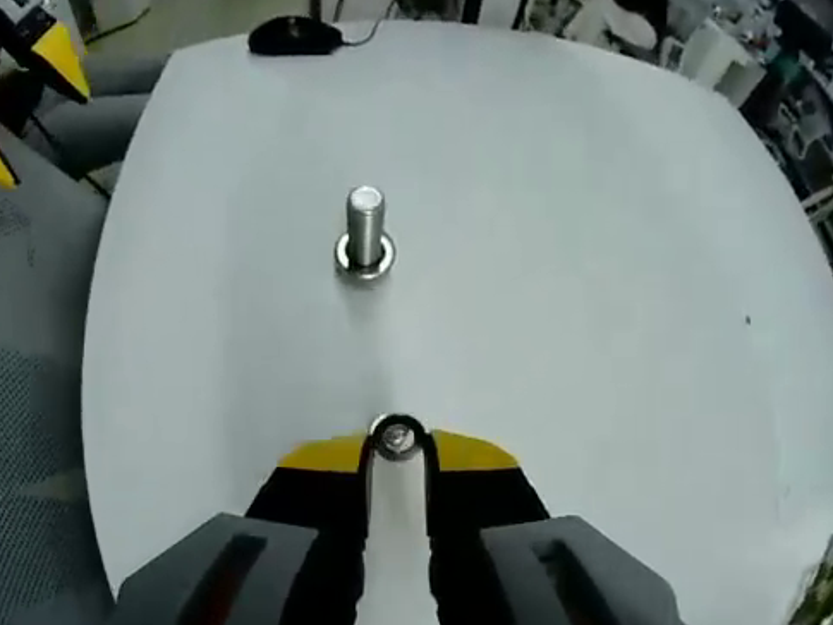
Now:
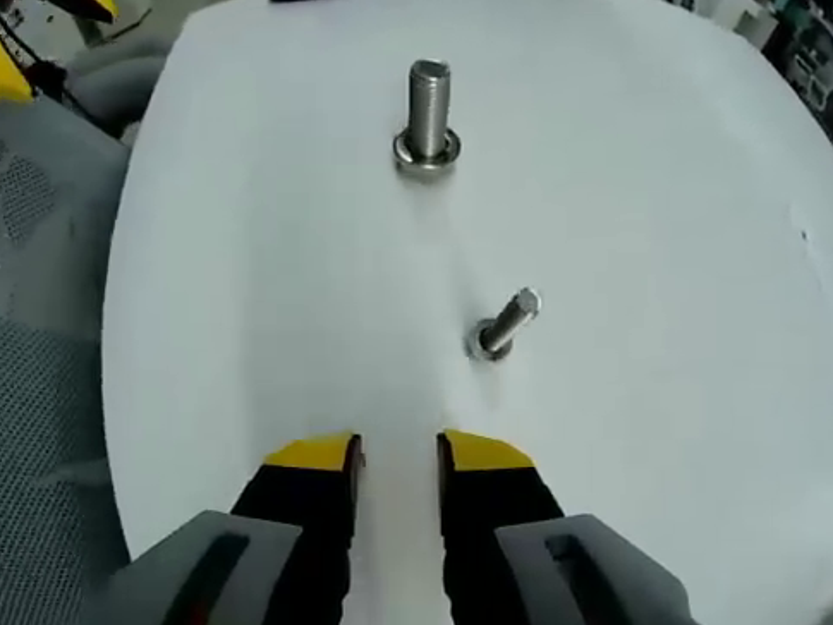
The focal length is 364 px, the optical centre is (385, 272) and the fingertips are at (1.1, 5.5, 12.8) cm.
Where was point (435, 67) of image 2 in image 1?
[371, 199]
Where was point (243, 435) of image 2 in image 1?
[214, 463]
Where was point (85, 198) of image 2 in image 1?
[62, 240]
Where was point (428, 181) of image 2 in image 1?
[365, 287]
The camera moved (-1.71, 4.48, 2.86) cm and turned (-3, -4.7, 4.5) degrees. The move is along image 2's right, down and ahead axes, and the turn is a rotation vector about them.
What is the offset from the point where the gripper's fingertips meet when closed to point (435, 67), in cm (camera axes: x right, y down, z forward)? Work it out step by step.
Match in image 1: (371, 199)
Lens distortion: too large to triangulate
Estimated depth ≈ 14.0 cm
Right of the camera ≈ 2.2 cm
Down from the camera ≈ -8.9 cm
Offset = (right, down, depth) - fingertips = (2.2, -8.9, 14.0) - (1.1, 5.5, 12.8) = (1.1, -14.4, 1.2) cm
Would closing now pinch that exact spot? no
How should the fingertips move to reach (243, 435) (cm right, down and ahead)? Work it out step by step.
Match in image 1: (214, 463)
Lens distortion: too large to triangulate
Estimated depth ≈ 14.2 cm
Right of the camera ≈ -6.4 cm
Down from the camera ≈ 7.3 cm
Offset = (right, down, depth) - fingertips = (-6.4, 7.3, 14.2) - (1.1, 5.5, 12.8) = (-7.5, 1.8, 1.4) cm
Would closing now pinch that exact spot? no
